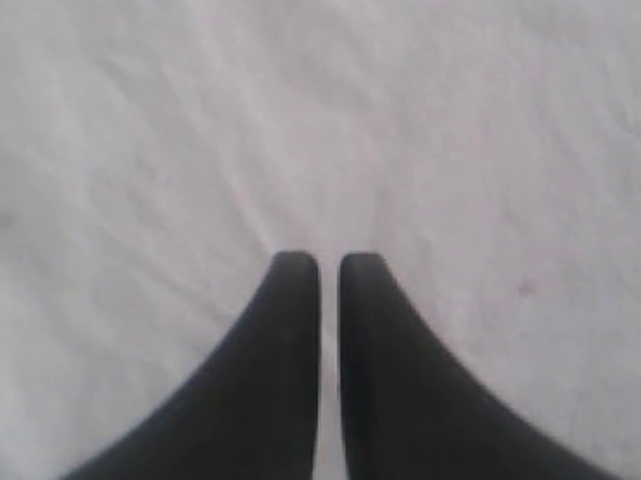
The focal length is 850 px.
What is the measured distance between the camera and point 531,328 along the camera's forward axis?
22.6 centimetres

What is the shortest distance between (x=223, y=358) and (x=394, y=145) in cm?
12.6

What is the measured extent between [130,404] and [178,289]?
29 millimetres

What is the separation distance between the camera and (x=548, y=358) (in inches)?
8.94

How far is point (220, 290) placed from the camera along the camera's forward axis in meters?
0.208

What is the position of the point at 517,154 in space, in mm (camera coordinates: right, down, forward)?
(52, -22, 221)

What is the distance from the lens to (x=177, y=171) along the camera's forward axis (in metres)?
0.203

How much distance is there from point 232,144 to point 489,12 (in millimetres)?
76

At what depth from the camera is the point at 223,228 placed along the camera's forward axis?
0.206 meters

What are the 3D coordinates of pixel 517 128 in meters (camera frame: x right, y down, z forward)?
(0.052, -0.029, 0.221)

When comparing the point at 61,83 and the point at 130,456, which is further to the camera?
the point at 61,83

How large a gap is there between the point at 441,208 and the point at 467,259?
0.015 meters

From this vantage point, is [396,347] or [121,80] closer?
[396,347]

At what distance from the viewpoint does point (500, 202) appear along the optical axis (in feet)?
0.726

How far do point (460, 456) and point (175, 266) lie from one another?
0.137m

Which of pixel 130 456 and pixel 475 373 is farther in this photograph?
pixel 475 373

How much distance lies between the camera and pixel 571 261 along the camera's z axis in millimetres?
227

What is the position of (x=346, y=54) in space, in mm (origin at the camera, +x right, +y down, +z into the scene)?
(6, -47, 210)

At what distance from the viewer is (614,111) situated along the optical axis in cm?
22.6

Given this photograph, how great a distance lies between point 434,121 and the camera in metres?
0.216

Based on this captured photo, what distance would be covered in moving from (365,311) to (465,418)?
0.027m
